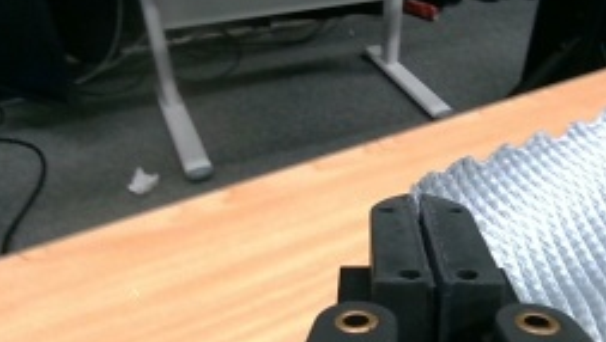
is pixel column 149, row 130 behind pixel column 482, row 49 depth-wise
No
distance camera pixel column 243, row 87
About 1.73 m
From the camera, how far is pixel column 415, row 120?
About 1.56 m
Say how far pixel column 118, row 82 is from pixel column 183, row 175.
About 0.55 m
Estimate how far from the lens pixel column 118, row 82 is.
About 1.77 m
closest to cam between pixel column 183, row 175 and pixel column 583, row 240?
Pixel column 583, row 240
